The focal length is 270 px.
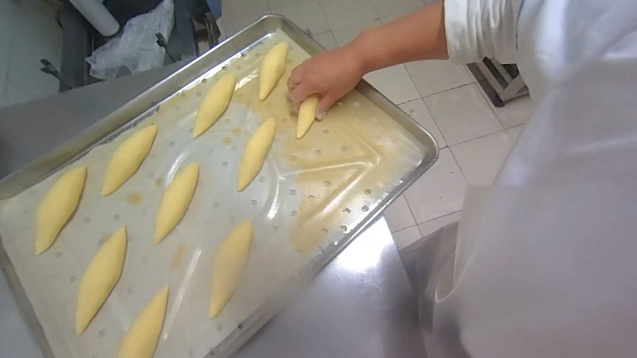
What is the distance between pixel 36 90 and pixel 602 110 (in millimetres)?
1638

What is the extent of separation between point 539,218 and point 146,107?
0.556 metres

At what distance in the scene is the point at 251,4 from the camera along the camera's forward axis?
1.719 metres

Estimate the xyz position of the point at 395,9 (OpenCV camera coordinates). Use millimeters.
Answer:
(470, -1037, 1667)

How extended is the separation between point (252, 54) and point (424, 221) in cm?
98.5

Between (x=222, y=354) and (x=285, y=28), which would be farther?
(x=285, y=28)

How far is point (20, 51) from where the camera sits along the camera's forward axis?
109.6 centimetres

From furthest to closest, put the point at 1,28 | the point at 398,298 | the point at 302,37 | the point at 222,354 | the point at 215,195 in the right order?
the point at 1,28 → the point at 302,37 → the point at 215,195 → the point at 398,298 → the point at 222,354

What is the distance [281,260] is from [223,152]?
0.205 m

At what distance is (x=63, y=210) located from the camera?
1.355ft

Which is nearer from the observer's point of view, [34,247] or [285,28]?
[34,247]

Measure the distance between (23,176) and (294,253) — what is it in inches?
17.32

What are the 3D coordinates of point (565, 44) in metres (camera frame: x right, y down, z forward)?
(0.171, -0.093, 0.189)

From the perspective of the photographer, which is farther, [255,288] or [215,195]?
[215,195]

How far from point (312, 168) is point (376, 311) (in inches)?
8.80

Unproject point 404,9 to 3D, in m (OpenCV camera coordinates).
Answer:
(0.521, -1.035, 1.665)

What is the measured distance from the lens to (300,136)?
0.459 metres

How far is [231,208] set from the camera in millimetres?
421

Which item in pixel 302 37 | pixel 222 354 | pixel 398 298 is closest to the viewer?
pixel 222 354

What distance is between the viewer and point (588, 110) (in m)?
0.162

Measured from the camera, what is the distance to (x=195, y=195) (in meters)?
0.429

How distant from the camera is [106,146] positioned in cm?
45.3

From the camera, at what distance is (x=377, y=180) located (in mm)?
423
